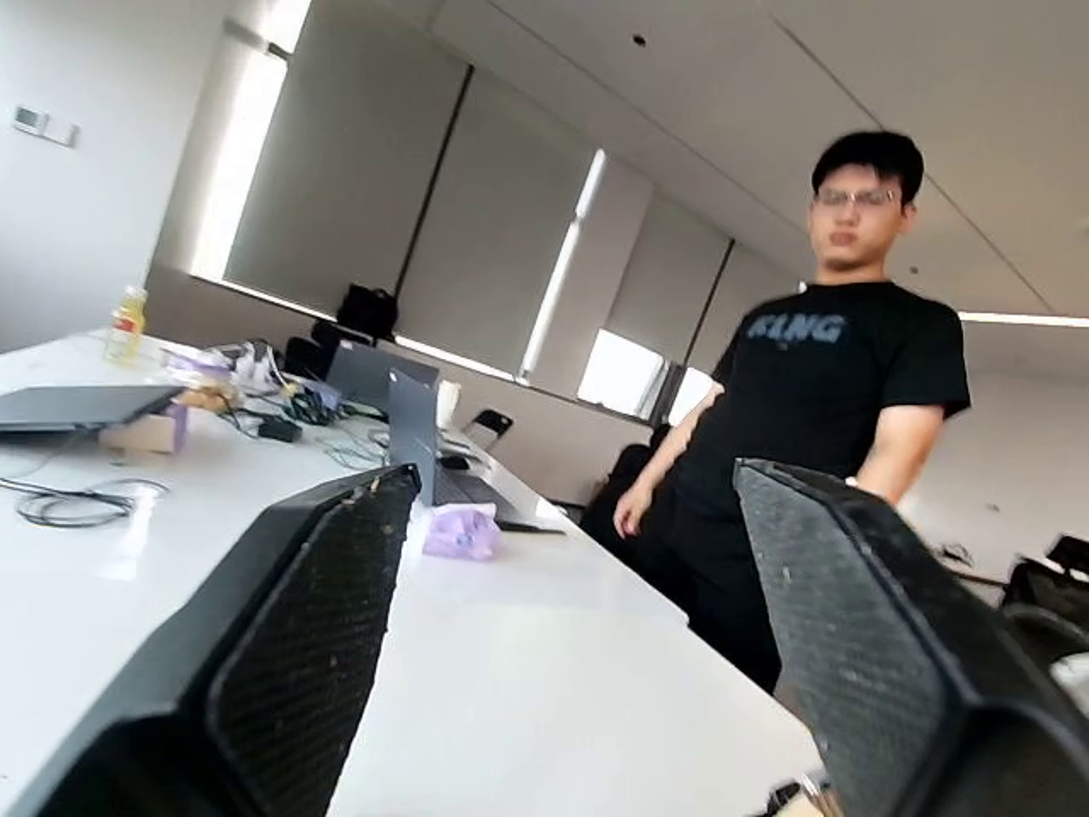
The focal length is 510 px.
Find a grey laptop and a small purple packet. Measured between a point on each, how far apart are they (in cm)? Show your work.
Grey laptop: pixel (414, 434), depth ≈ 102.7 cm
Small purple packet: pixel (463, 531), depth ≈ 80.2 cm
Offset in the image plane ≈ 21.0 cm
Depth offset = 102.7 - 80.2 = 22.5 cm
Distance = sqrt(offset in the image plane^2 + depth offset^2) = sqrt(21.0^2 + 22.5^2) = 30.8 cm
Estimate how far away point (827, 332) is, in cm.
93.3
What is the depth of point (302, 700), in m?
0.062
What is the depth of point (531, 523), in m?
1.114
